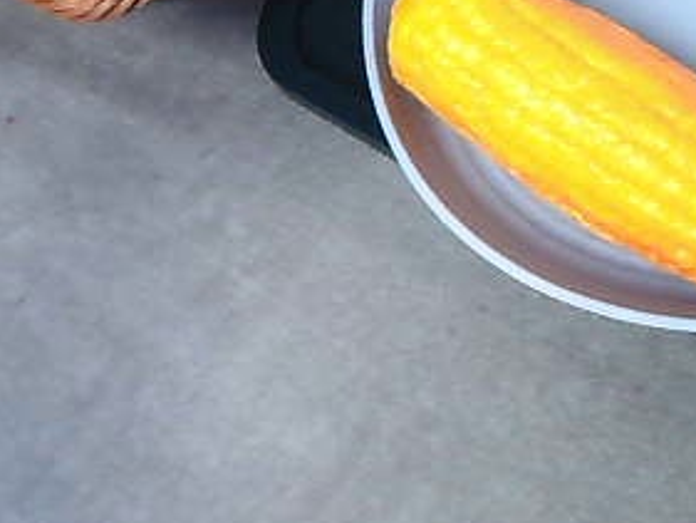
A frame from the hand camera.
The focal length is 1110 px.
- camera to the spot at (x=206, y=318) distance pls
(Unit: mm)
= 360
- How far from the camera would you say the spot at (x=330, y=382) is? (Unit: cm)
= 34.3
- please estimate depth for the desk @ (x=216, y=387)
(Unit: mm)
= 353
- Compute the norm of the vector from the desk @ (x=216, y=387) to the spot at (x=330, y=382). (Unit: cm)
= 3.8
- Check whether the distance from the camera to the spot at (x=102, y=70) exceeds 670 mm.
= No
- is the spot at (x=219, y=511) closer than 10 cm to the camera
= No
